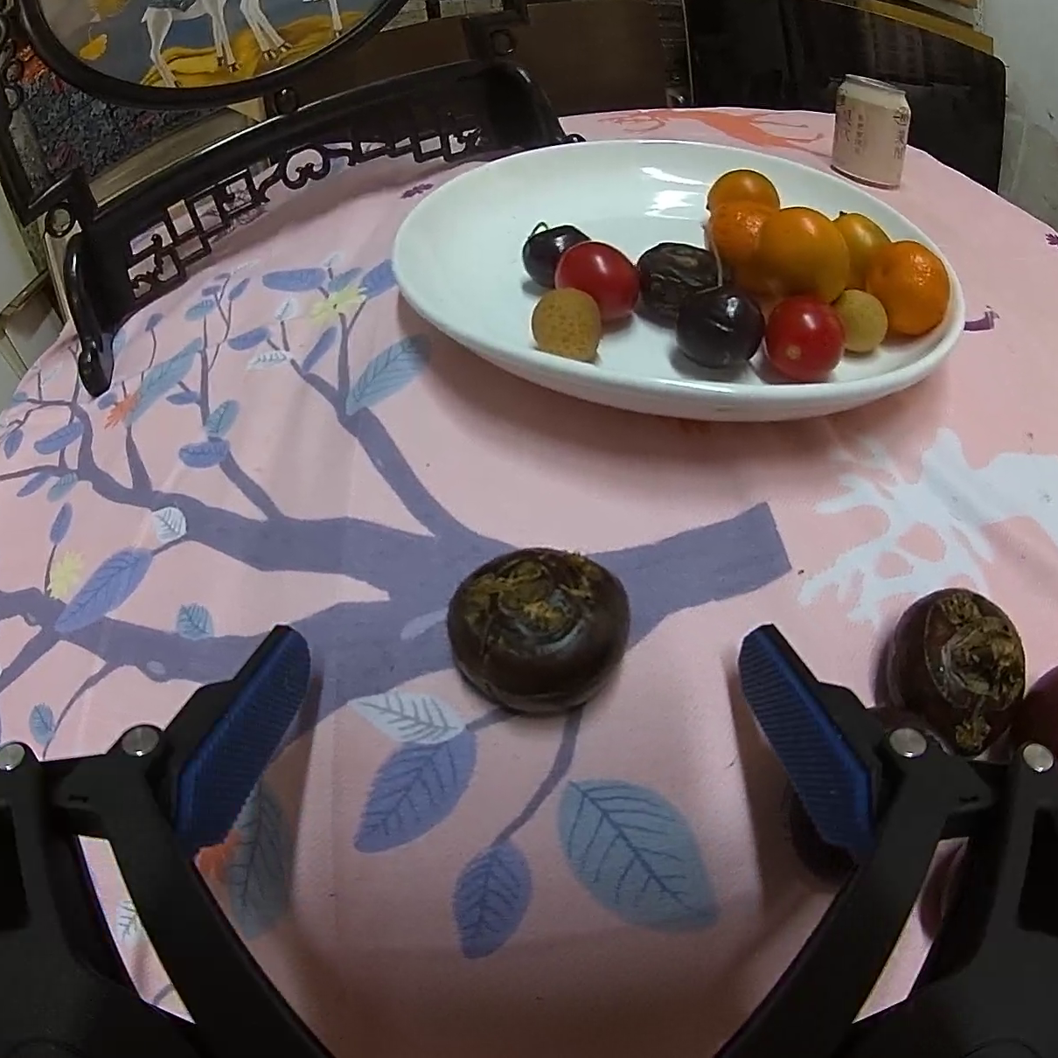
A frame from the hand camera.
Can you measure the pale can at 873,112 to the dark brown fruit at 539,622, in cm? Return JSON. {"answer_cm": 44.4}
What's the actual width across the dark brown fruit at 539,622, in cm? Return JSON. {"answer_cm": 3.9}
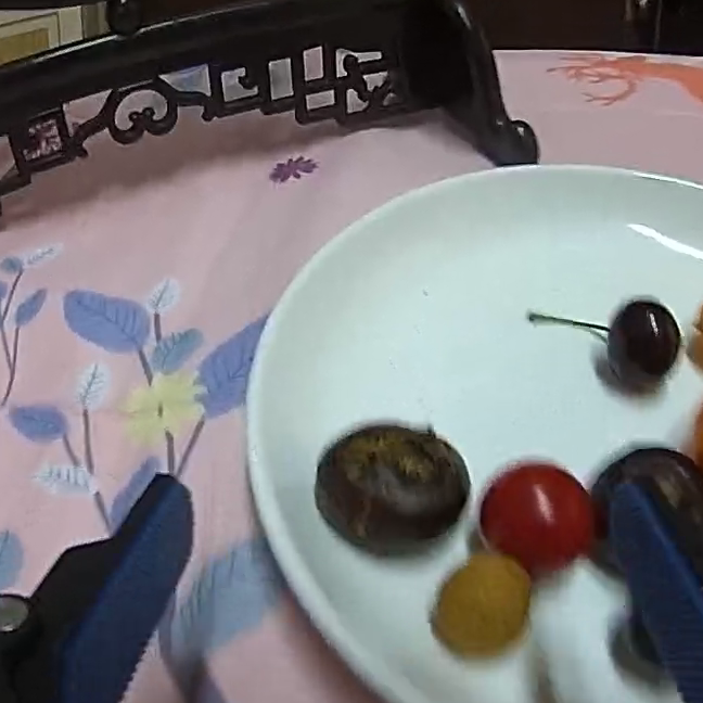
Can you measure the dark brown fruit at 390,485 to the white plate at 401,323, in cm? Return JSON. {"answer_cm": 8.7}
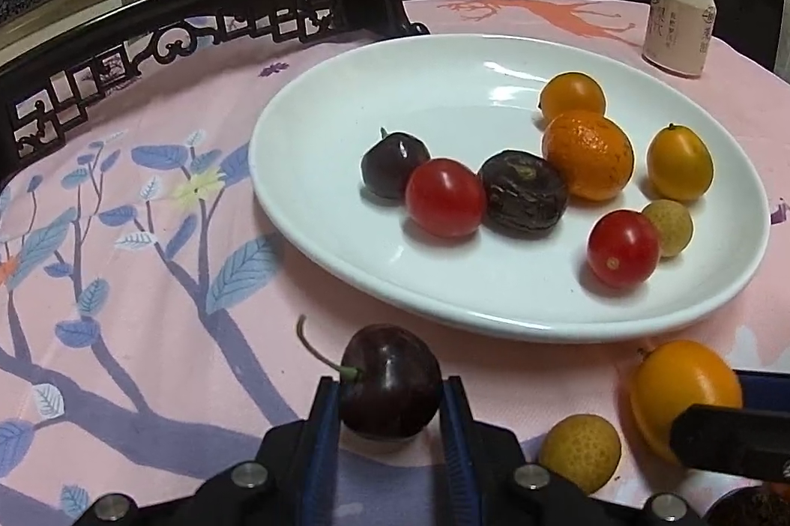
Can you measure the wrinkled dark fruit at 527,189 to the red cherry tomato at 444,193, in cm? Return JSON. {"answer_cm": 3.4}
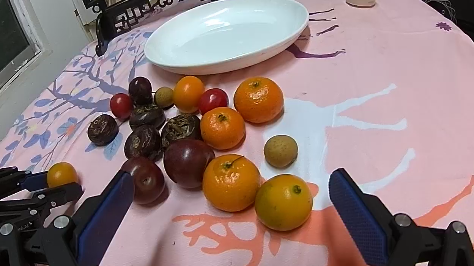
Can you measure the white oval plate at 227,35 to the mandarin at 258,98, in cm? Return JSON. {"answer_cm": 20.4}
